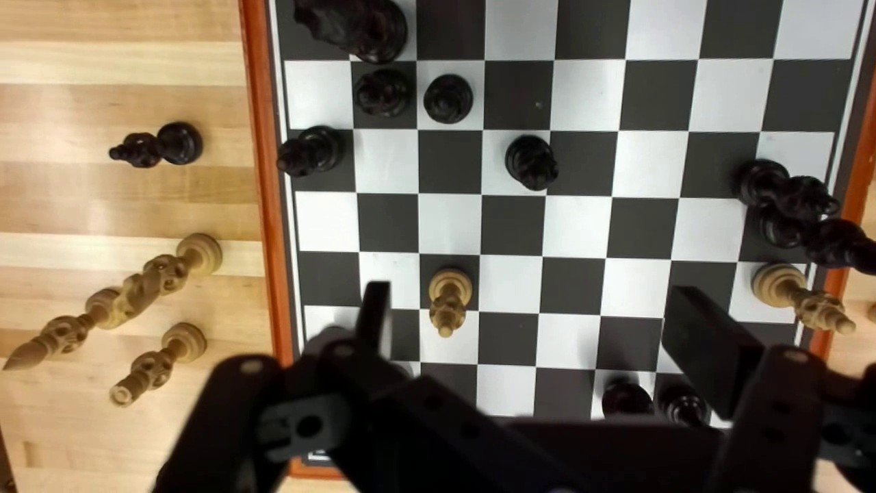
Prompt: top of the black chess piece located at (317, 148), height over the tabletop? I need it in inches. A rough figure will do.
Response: Its top is 3 in up.

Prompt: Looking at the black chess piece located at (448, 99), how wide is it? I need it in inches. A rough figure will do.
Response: 1 in

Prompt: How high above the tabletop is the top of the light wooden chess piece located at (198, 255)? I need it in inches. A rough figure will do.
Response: It reaches 3 in.

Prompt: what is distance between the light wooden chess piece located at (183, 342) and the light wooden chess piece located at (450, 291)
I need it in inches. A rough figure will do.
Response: About 8 in apart.

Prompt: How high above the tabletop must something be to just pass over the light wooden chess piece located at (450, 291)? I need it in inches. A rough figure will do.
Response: It reaches 3 in.

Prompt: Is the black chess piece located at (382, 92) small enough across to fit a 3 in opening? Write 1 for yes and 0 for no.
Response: 1

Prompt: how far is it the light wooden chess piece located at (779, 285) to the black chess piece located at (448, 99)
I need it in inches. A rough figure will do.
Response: Somewhere around 9 in.

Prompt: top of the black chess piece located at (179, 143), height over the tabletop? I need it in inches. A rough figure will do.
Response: Its top is 3 in up.

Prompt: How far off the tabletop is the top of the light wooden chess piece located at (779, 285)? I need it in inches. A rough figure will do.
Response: Its top is 3 in up.

